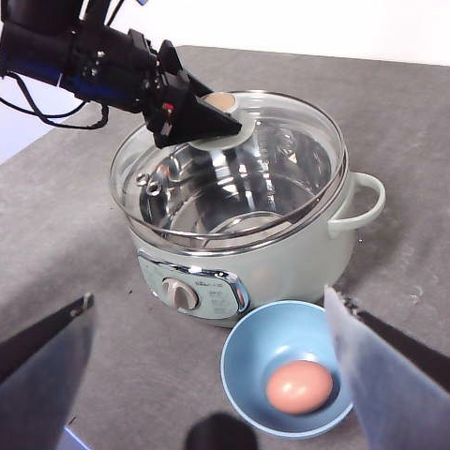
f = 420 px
To grasp the egg, what opening width is needed? No need to be exact. Answer: 6 cm.
Camera-to-egg range? No need to be exact. Answer: 36 cm.
